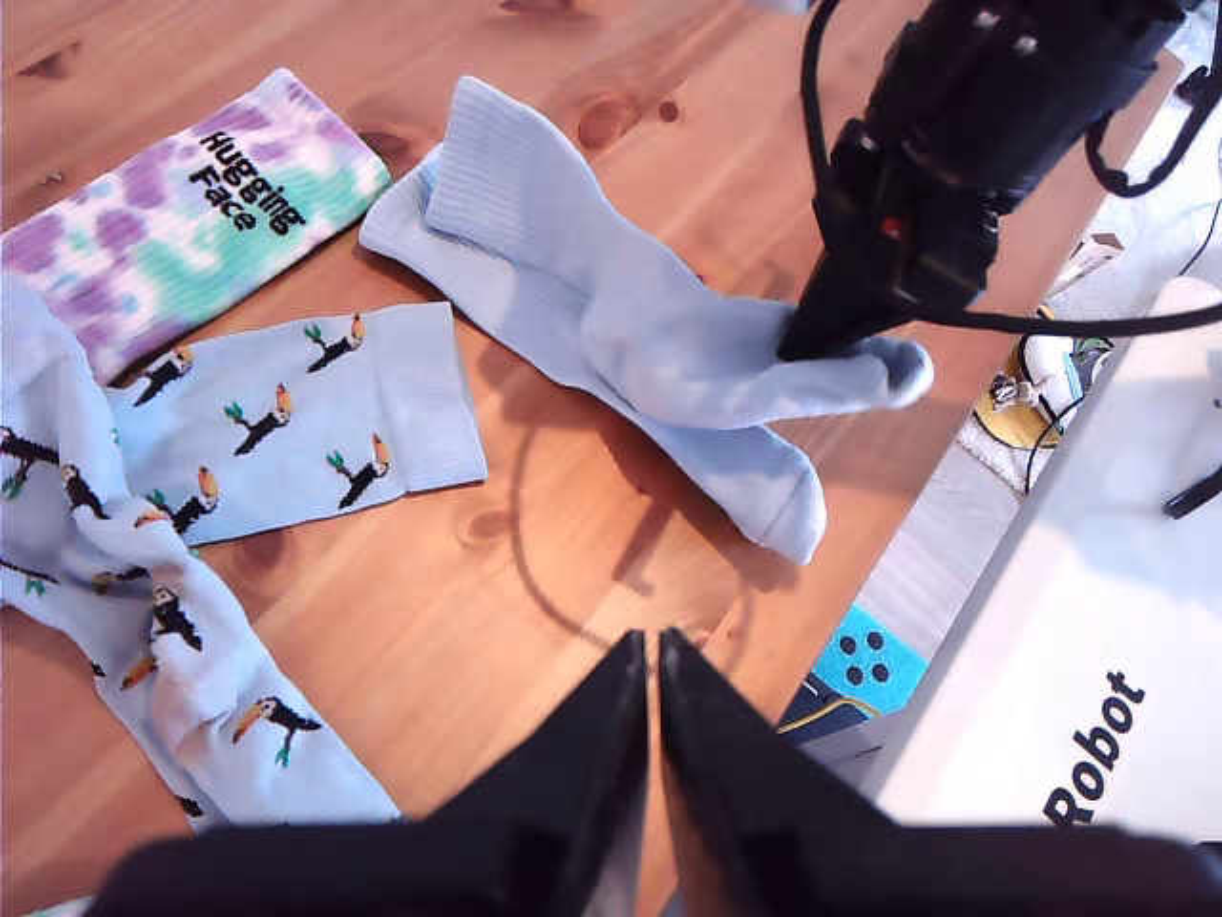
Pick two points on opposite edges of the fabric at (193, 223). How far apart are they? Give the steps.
Real size: about 13.7 cm
Edge pixels: (51, 310), (348, 129)
Apparent size = sqrt((348 - 51)^2 + (310 - 129)^2) = 348 px
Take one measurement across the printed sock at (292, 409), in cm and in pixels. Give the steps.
Real size: about 7.9 cm
Edge pixels: (274, 327), (316, 517)
Apparent size = sqrt((316 - 274)^2 + (517 - 327)^2) = 195 px
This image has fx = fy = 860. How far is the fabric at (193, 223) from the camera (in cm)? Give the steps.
Distance = focal length * real size / apparent size = 860 * 13.7 / 348 = 33.9 cm
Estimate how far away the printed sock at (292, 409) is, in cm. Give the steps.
Distance = focal length * real size / apparent size = 860 * 7.9 / 195 = 34.8 cm
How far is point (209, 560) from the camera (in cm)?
30.8
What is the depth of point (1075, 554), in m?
0.40
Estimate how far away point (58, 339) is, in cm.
29.5
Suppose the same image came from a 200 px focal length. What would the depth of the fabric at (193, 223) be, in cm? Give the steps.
Distance = focal length * real size / apparent size = 200 * 13.7 / 348 = 7.9 cm
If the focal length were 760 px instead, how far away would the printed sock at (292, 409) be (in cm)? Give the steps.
Distance = focal length * real size / apparent size = 760 * 7.9 / 195 = 30.8 cm
